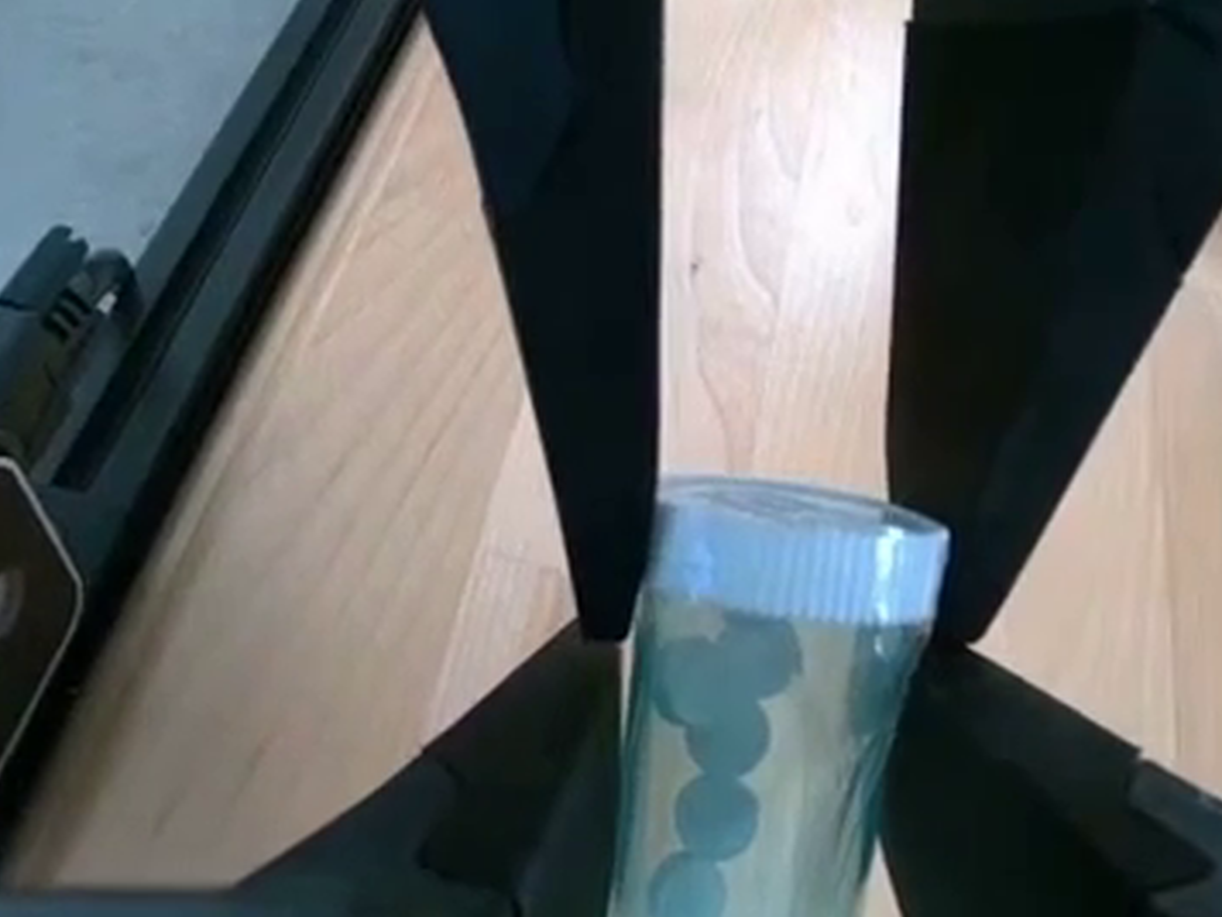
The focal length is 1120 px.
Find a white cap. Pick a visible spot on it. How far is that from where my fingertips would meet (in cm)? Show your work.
Where the fingertips would meet: at (739, 692), depth ~ 10.9 cm
White cap: at (774, 547), depth ~ 8.4 cm
Ahead = object depth - fingertip depth = 8.4 - 10.9 = -2.5 cm
Right of the fingertips ~ 0.0 cm
Down from the fingertips ~ -1.5 cm
Total distance = sqrt(ahead**2 + right**2 + down**2) = sqrt((-2.5)**2 + 0.0**2 + (-1.5)**2) = 2.9 cm
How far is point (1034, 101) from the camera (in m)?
0.08
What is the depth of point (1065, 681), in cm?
21.7
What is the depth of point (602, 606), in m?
0.09
